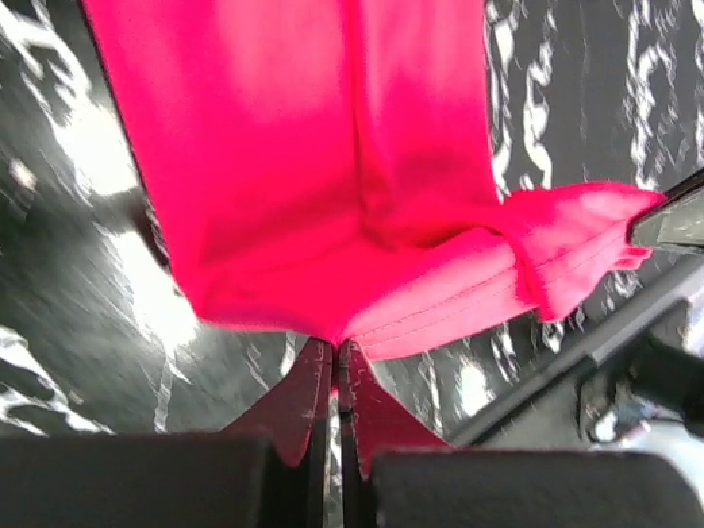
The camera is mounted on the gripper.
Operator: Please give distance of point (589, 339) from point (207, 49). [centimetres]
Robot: 41.7
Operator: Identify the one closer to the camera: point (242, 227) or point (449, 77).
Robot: point (242, 227)
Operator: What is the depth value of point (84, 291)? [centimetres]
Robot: 21.5
